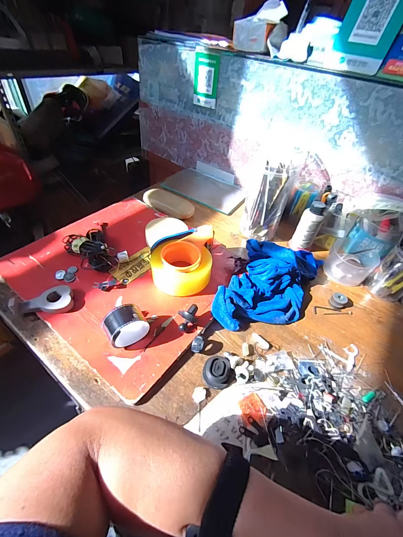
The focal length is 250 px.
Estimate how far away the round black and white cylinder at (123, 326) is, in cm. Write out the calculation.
Endpoints: (107, 337), (143, 316)
Physical size ≈ 6.7 cm
Size in the image = sqrt((143 - 107)^2 + (337 - 316)^2) = 42 px
Depth = focal length * physical size / size in the image = 250 * 6.7 / 42 = 39.9 cm
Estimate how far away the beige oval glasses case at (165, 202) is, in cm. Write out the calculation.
Endpoints: (143, 193), (193, 215)
Physical size ≈ 15.3 cm
Size in the image = sqrt((193 - 143)^2 + (215 - 193)^2) = 55 px
Depth = focal length * physical size / size in the image = 250 * 15.3 / 55 = 69.5 cm
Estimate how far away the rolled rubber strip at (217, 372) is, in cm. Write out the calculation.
Endpoints: (217, 355), (217, 389)
Physical size ≈ 5.5 cm
Size in the image = 389 - 355 = 34 px
Depth = focal length * physical size / size in the image = 250 * 5.5 / 34 = 40.4 cm
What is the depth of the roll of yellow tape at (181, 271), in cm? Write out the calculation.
Endpoints: (150, 263), (212, 263)
Physical size ≈ 12.6 cm
Size in the image = 212 - 150 = 62 px
Depth = focal length * physical size / size in the image = 250 * 12.6 / 62 = 50.8 cm
